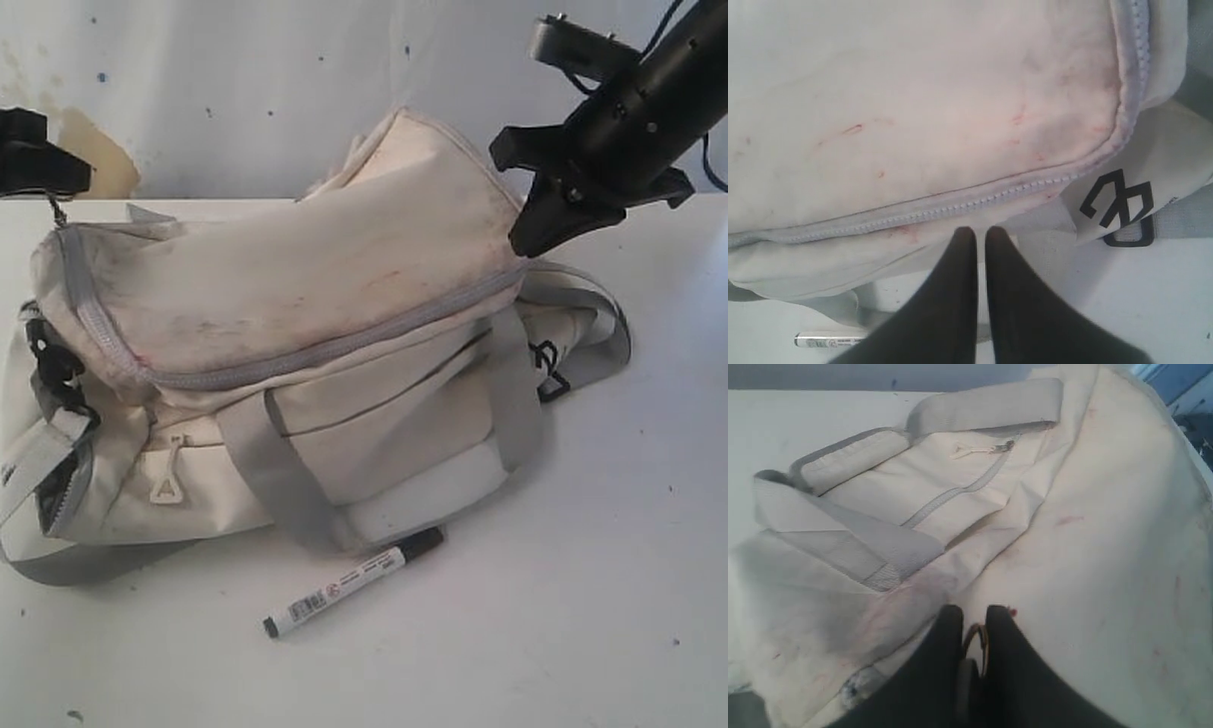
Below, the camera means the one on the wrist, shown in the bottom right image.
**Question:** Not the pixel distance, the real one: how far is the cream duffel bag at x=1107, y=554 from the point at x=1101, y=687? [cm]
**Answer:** 10.6

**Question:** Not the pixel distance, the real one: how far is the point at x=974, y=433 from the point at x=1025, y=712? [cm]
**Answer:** 32.3

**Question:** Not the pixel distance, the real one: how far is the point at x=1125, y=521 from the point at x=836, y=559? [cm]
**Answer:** 24.6

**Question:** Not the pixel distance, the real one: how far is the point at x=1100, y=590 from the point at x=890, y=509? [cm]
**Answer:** 18.0

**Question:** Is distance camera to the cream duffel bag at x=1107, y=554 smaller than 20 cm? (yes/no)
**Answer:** No

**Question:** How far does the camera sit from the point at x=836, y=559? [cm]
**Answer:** 23.3

